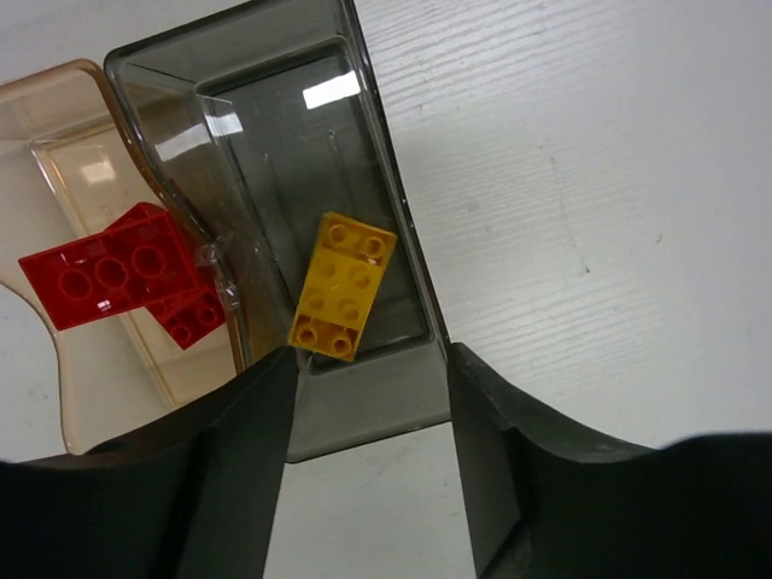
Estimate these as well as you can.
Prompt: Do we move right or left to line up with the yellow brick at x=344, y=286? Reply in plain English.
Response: To reach the yellow brick at x=344, y=286, the hand has to go left.

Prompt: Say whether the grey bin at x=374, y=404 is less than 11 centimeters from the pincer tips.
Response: Yes.

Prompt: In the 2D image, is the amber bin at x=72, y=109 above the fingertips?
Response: Yes.

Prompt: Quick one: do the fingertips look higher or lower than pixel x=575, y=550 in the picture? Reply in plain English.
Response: In the picture, the fingertips appear higher than pixel x=575, y=550.

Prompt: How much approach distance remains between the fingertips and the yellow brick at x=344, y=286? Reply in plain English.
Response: The forward distance from the fingertips along the gripper's axis to the yellow brick at x=344, y=286 is 54 millimeters.

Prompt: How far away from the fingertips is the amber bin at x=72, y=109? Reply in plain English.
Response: Right now, the amber bin at x=72, y=109 is 154 millimeters from the gripper tips.

